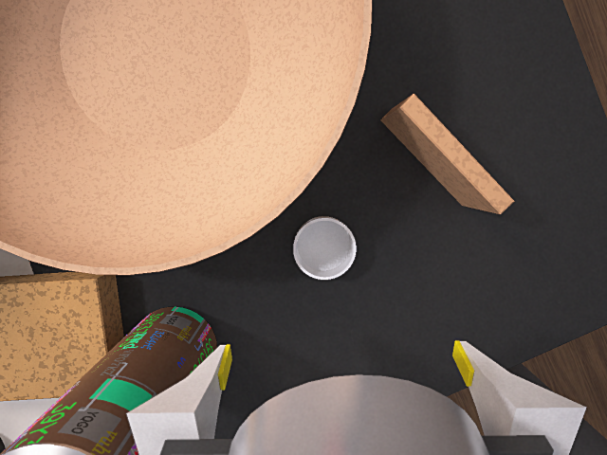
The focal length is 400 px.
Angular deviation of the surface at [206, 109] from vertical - 90 degrees
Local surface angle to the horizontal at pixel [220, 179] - 36 degrees
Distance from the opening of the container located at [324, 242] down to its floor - 1.3 centimetres
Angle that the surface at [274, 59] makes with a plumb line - 59 degrees
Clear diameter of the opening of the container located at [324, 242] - 3.3 centimetres
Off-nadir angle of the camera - 8 degrees
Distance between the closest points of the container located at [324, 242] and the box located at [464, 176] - 5.8 centimetres
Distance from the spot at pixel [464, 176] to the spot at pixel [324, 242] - 8.9 centimetres
